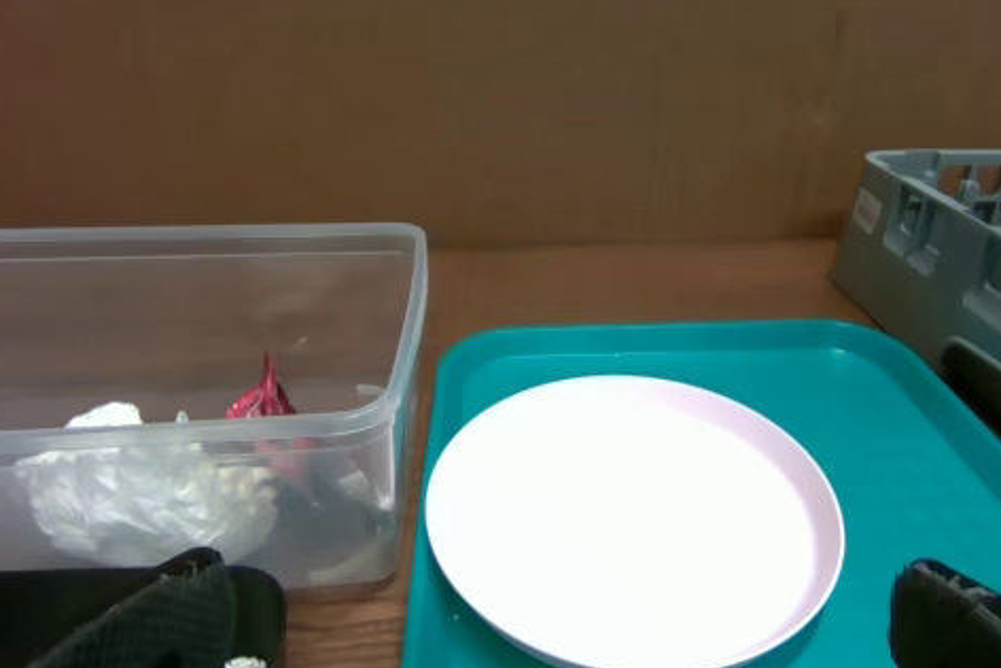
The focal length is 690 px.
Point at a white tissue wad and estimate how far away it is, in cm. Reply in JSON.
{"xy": [132, 503], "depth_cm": 24.4}
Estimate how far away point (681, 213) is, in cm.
61.2
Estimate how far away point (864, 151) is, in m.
0.606
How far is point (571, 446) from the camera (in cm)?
35.9
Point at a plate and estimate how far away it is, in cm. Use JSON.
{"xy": [637, 539], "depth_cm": 31.2}
